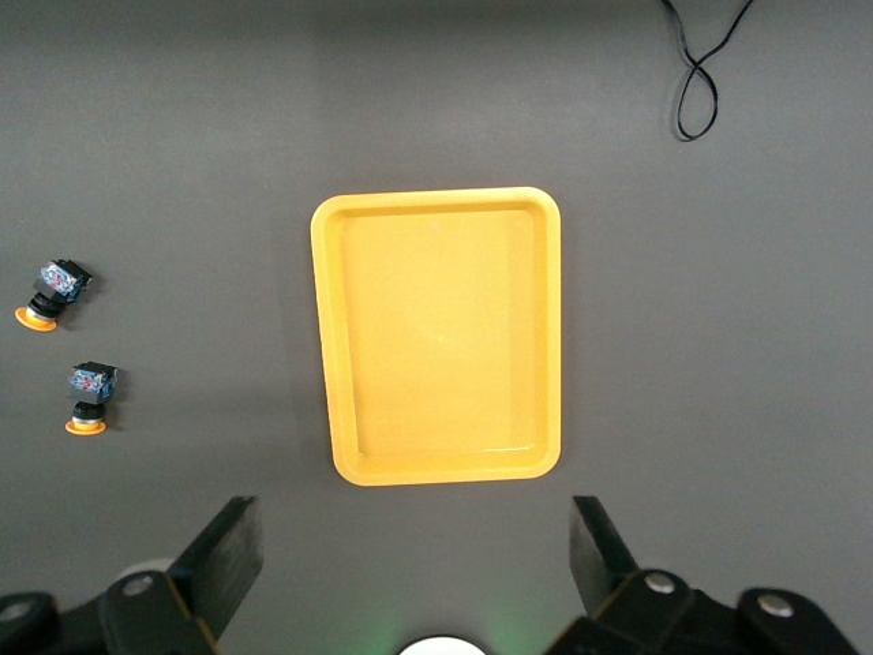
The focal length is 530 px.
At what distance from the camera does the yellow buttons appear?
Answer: Somewhere near 57.7 centimeters.
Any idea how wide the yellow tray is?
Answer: That'd be about 27.1 centimeters.
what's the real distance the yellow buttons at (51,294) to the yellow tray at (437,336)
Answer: They're about 43.0 centimeters apart.
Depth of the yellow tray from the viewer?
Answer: Approximately 61.6 centimeters.
